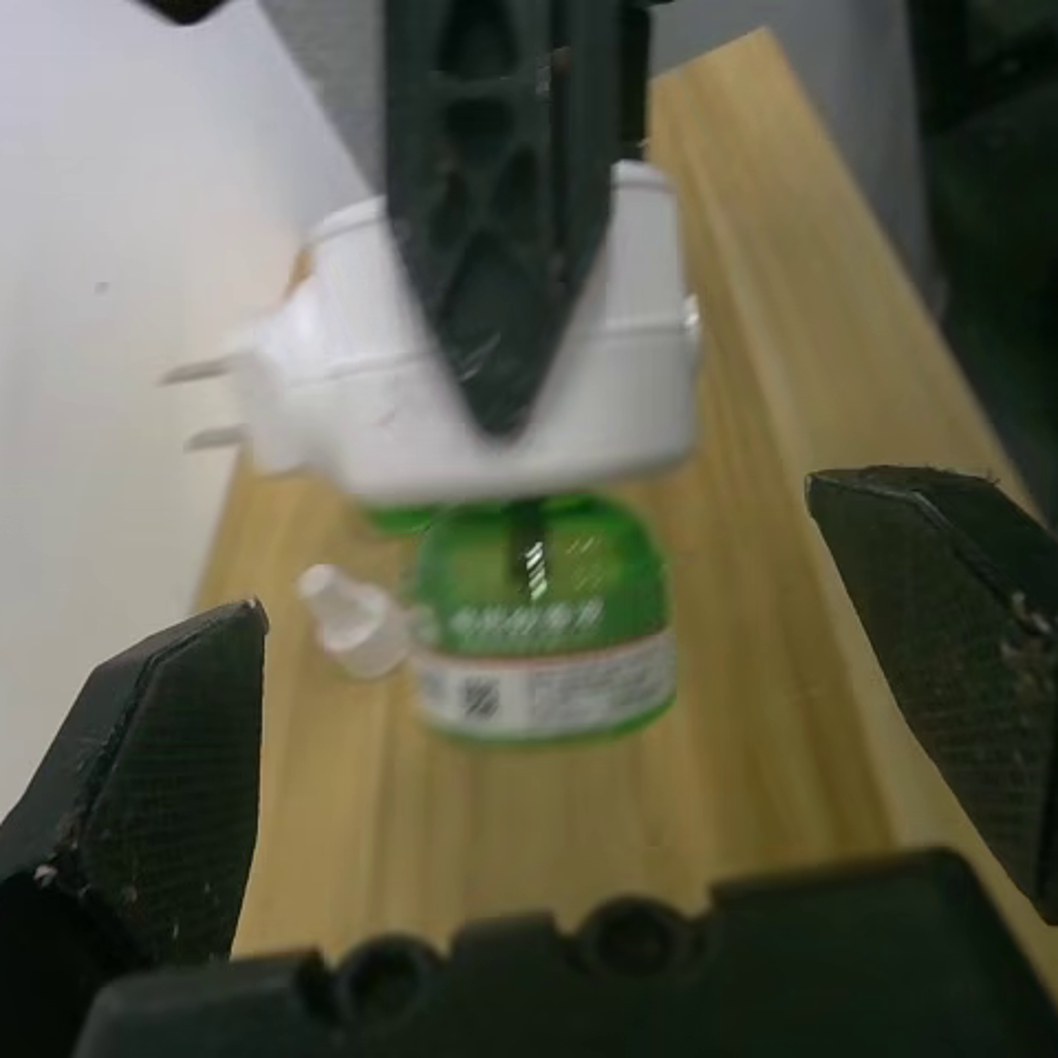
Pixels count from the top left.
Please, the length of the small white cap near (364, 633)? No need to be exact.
5 cm

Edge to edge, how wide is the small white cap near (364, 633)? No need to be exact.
3 cm

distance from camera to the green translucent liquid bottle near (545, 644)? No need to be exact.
12 cm

